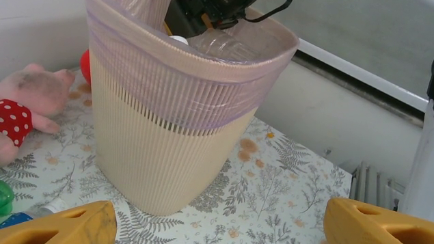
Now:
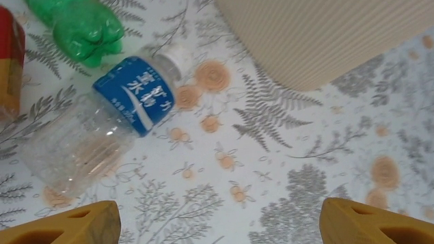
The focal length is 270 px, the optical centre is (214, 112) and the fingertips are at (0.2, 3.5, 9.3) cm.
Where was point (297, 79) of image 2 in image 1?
[161, 207]
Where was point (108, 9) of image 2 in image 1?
[4, 182]
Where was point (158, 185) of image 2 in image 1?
out of view
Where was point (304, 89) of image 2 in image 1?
[168, 214]
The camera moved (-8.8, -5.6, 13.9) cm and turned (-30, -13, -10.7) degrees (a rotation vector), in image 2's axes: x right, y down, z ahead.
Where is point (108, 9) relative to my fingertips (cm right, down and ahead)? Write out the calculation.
In image 1: (4, 182)
Lens distortion: small, but the parallax is too slight for a reliable depth
Estimated depth ≈ 25.3 cm
Right of the camera = (x - centre x) * depth / focal length = (108 - 214) * 25.3 / 270 = -9.9 cm
Down from the camera = (y - centre y) * depth / focal length = (9 - 112) * 25.3 / 270 = -9.7 cm
From the fingertips = (right, down, depth) - fingertips = (-9.9, -9.7, 25.3) - (0.2, 3.5, 9.3) = (-10.1, -13.2, 16.0) cm
Between the fingers? no
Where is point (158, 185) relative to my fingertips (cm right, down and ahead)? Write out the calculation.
In image 1: out of view, so can't triangulate
Estimated depth ≈ 26.1 cm
Right of the camera = (x - centre x) * depth / focal length = (158 - 214) * 26.1 / 270 = -5.4 cm
Down from the camera = (y - centre y) * depth / focal length = (185 - 112) * 26.1 / 270 = 7.1 cm
From the fingertips = (right, down, depth) - fingertips = (-5.4, 7.1, 26.1) - (0.2, 3.5, 9.3) = (-5.6, 3.6, 16.8) cm
Between the fingers? no
